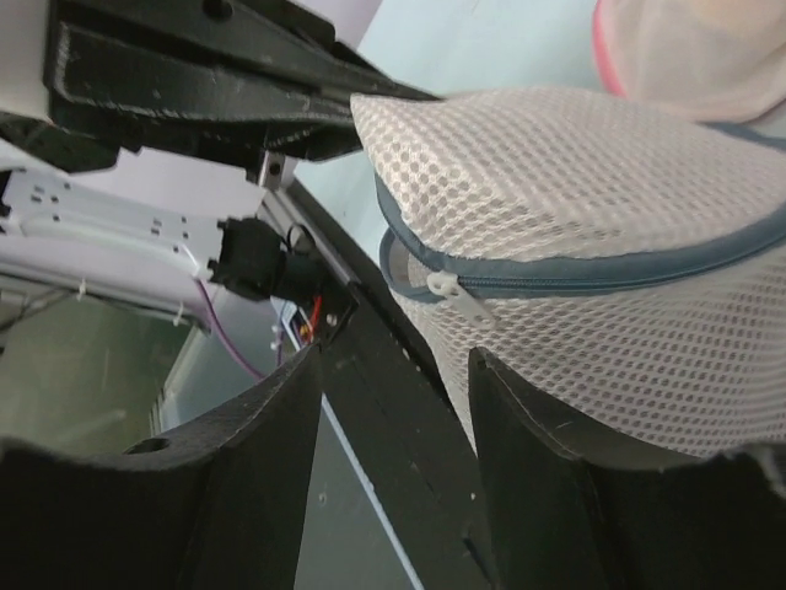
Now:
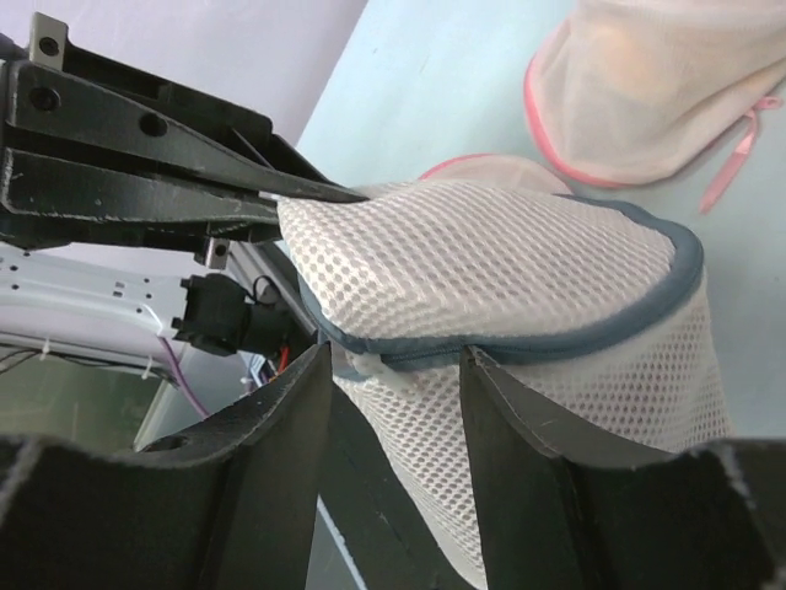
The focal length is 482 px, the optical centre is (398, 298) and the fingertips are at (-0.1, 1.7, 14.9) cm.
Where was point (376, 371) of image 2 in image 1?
[451, 293]
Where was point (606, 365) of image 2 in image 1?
[716, 286]
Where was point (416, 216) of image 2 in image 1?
[511, 115]
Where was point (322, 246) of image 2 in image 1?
[406, 142]
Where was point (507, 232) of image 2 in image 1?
[614, 137]
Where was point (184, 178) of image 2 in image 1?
[248, 72]
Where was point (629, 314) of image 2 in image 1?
[756, 229]
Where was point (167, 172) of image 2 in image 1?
[230, 64]
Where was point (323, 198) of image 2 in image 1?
[402, 96]
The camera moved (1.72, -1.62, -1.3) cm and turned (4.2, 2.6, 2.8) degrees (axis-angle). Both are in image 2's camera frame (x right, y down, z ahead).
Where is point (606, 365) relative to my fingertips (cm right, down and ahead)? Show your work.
Match in image 1: (716, 286)
Lens distortion: small
With the camera's turn undone = (716, 286) rotated by (-4.2, -2.6, -2.8) degrees = (685, 307)
Parallax in x = 685 - 606 = 79 px
Pixels from centre = 685 - 398 = 287 px
Depth = (focal length * move right - pixels from centre * move ahead) / parallax = (482 * 1.72 - 287 * (-1.3)) / 79 = (829.04 - (-373.1)) / 79 = 1202.14 / 79 = 15.2 cm
Right of the camera = (x - centre x) * depth / focal length = (606 - 398) * 15.2 / 482 = 6.6 cm
Down from the camera = (y - centre y) * depth / focal length = (365 - 298) * 15.2 / 482 = 2.1 cm
Offset = (right, down, depth) - fingertips = (6.6, 2.1, 15.2) - (-0.1, 1.7, 14.9) = (6.7, 0.4, 0.3) cm
Is that point where the fingertips would close? no
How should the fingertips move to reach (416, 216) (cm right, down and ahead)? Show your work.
Match in image 1: (511, 115)
Lens distortion: small
With the camera's turn undone = (511, 115) rotated by (-4.2, -2.6, -2.8) degrees = (478, 151)
Parallax in y = 151 - 216 = -65 px
Pixels from centre = 151 - 298 = -147 px
Depth = (focal length * move down - pixels from centre * move ahead) / parallax = (482 * (-1.62) - (-147) * (-1.3)) / (-65) = (-780.84 - 191.1) / (-65) = -971.94 / (-65) = 15.0 cm
Right of the camera = (x - centre x) * depth / focal length = (416 - 398) * 15.0 / 482 = 0.6 cm
Down from the camera = (y - centre y) * depth / focal length = (216 - 298) * 15.0 / 482 = -2.6 cm
Offset = (right, down, depth) - fingertips = (0.6, -2.6, 15.0) - (-0.1, 1.7, 14.9) = (0.7, -4.3, 0.1) cm
Is that point where the fingertips would close? no
